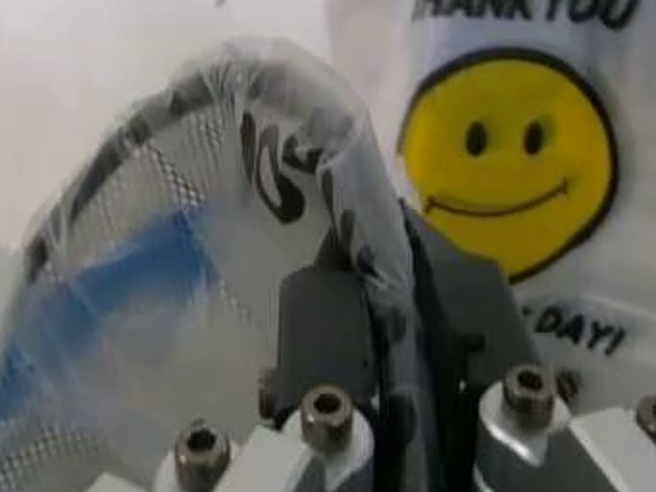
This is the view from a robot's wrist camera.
Please compare the point at <58, 139> and the bag near <199, 221> and say which is nearer to the camera. Answer in a sentence.
Answer: That's the bag near <199, 221>.
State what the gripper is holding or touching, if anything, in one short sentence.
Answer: The gripper's dark jaws are closed around a curved rim covered with thin translucent plastic.
The point at <297, 327> vs the point at <285, 189>: is the first one nearer the camera? Yes or no?
Answer: Yes
How far apart are the bag near <199, 221> and the point at <29, 154> in real space, point to point? Tell me briefly.
Answer: Best guess: 22.0 inches.
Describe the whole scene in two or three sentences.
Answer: A gripper with dark jaws and metal bolts reaches in from the bottom of the view toward a curved dark rim with mesh below it, draped in translucent plastic printed with black letters. A blue patch shows through the plastic on the left. On the right, whitish plastic carries a yellow smiley face with the words "THANK YOU" above it and "DAY!" visible below.
